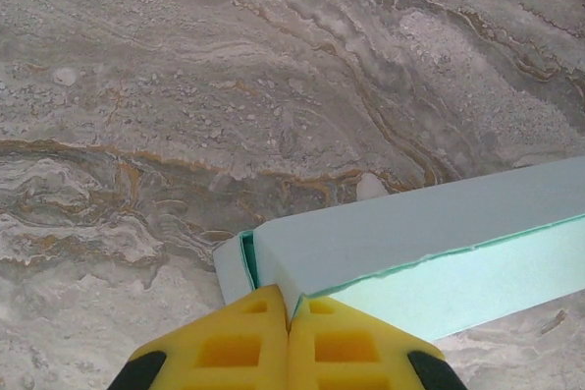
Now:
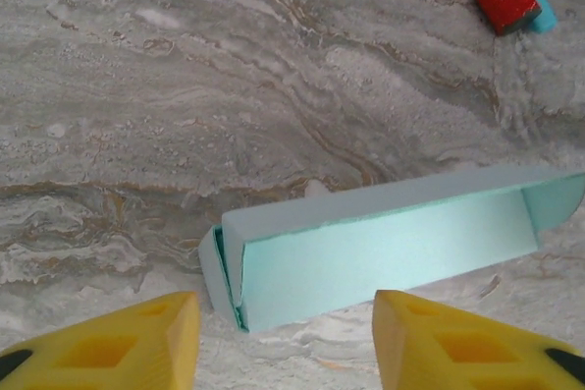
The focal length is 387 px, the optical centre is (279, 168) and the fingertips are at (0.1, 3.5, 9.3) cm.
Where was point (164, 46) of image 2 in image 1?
out of view
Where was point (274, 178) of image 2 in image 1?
[322, 166]
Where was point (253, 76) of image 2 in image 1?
[311, 35]
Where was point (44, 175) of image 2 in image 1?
[46, 131]
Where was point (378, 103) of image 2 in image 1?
[454, 88]
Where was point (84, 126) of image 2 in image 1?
[100, 74]
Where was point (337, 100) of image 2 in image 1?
[407, 78]
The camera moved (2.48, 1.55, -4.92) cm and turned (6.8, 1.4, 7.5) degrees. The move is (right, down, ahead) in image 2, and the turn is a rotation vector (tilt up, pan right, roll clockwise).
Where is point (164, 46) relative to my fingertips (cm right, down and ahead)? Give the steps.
Match in image 1: out of view, so can't triangulate
Estimated depth ≈ 28.9 cm
Right of the camera = (x − centre x) × depth ÷ focal length = (164 − 279) × 28.9 ÷ 387 = -8.6 cm
Down from the camera = (y − centre y) × depth ÷ focal length = (46 − 168) × 28.9 ÷ 387 = -9.1 cm
From the fingertips = (right, down, depth) − fingertips = (-8.6, -9.1, 28.9) − (0.1, 3.5, 9.3) = (-8.7, -12.6, 19.6) cm
Would the fingertips close on that exact spot? no
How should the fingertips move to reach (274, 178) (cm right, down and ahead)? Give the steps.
Match in image 1: (322, 166)
Lens distortion: small
With the camera's turn undone = (322, 166) rotated by (-6.8, -1.4, -7.5) degrees = (315, 207)
Shift in x = 315 − 274 = 41 px
Pixels from centre = 315 − 279 = 36 px
Depth = (focal length × move right − pixels from centre × move ahead) ÷ shift = (387 × 2.48 − 36 × (-4.92)) ÷ 41 = (959.76 − (-177.12)) ÷ 41 = 1136.88 ÷ 41 = 27.7 cm
Right of the camera = (x − centre x) × depth ÷ focal length = (274 − 279) × 27.7 ÷ 387 = -0.4 cm
Down from the camera = (y − centre y) × depth ÷ focal length = (178 − 168) × 27.7 ÷ 387 = 0.7 cm
From the fingertips = (right, down, depth) − fingertips = (-0.4, 0.7, 27.7) − (0.1, 3.5, 9.3) = (-0.5, -2.8, 18.4) cm
Would the fingertips close on that exact spot? no
